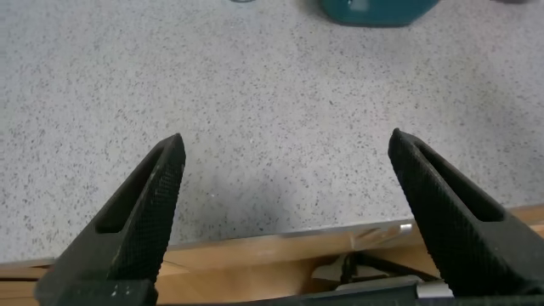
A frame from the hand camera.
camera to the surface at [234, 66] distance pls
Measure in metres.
Looks like 0.374 metres.
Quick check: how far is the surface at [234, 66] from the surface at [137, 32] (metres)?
Roughly 0.159 metres in a straight line.
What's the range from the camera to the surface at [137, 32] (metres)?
0.400 metres, roughly.
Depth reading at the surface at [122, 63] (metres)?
Maybe 0.373 metres.
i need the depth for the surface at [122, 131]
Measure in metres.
The depth is 0.326 metres.
